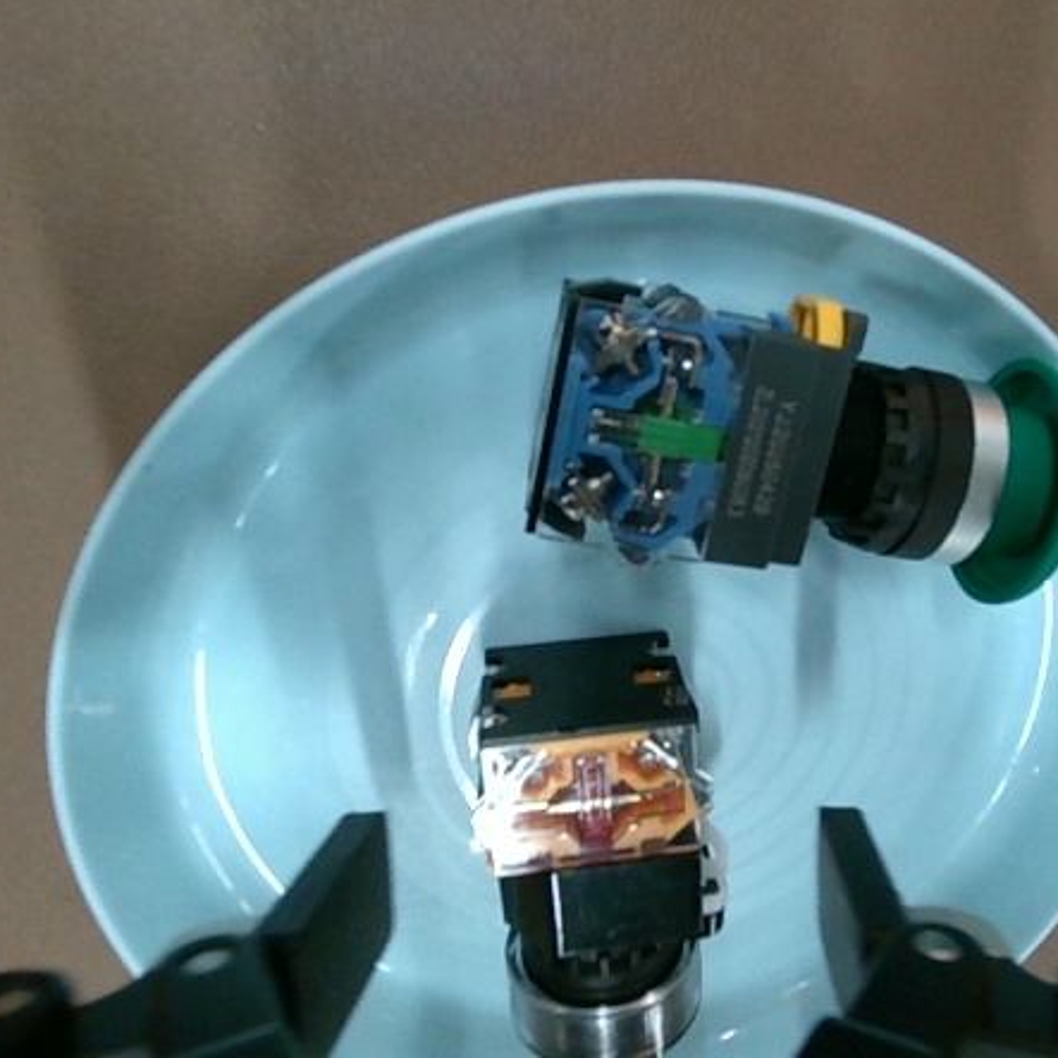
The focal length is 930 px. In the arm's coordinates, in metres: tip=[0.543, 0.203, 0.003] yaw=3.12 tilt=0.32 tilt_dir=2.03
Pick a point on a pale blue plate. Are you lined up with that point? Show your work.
Pale blue plate: at (254, 631)
Going straight down, the gripper lands at: (606, 844)
Gap right in the image ≈ -0.055 m
Gap up in the image ≈ 0.042 m
Image right, in the arm's axes = (cos(yaw), sin(yaw)) = (cos(3.12), sin(3.12)) = (-1.000, 0.022)
Image up, in the arm's axes = (-sin(yaw), cos(yaw)) = (-0.022, -1.000)
Move = gap right * image right + gap up * image up = -0.055 * (-1.000, 0.022) + 0.042 * (-0.022, -1.000) = (0.054, -0.043) m
Target = tip + move = (0.543, 0.203) + (0.054, -0.043) = (0.597, 0.160) m
Length of the move = sqrt(0.054^2 + (-0.043)^2) = 0.069 m
Lined up (within 0.02 m)? 0.069 >= 0.02, so no
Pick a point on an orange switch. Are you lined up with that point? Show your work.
Orange switch: at (591, 829)
Going straight down, the gripper lands at: (606, 844)
Gap right in the image ≈ -0.002 m
Gap up in the image ≈ 0.018 m
Image right, in the arm's axes = (cos(yaw), sin(yaw)) = (cos(3.12), sin(3.12)) = (-1.000, 0.022)
Image up, in the arm's axes = (-sin(yaw), cos(yaw)) = (-0.022, -1.000)
Move = gap right * image right + gap up * image up = -0.002 * (-1.000, 0.022) + 0.018 * (-0.022, -1.000) = (0.002, -0.018) m
Target = tip + move = (0.543, 0.203) + (0.002, -0.018) = (0.545, 0.185) m
Length of the move = sqrt(0.002^2 + (-0.018)^2) = 0.018 m
Lined up (within 0.02 m)? 0.018 < 0.02, so yes
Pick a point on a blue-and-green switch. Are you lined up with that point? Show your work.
Blue-and-green switch: at (705, 423)
Going straight down, the gripper lands at: (606, 844)
Gap right in the image ≈ 0.016 m
Gap up in the image ≈ 0.080 m
Image right, in the arm's axes = (cos(yaw), sin(yaw)) = (cos(3.12), sin(3.12)) = (-1.000, 0.022)
Image up, in the arm's axes = (-sin(yaw), cos(yaw)) = (-0.022, -1.000)
Move = gap right * image right + gap up * image up = 0.016 * (-1.000, 0.022) + 0.080 * (-0.022, -1.000) = (-0.018, -0.080) m
Target = tip + move = (0.543, 0.203) + (-0.018, -0.080) = (0.525, 0.123) m
Length of the move = sqrt((-0.018)^2 + (-0.080)^2) = 0.082 m
Lined up (within 0.02 m)? 0.082 >= 0.02, so no
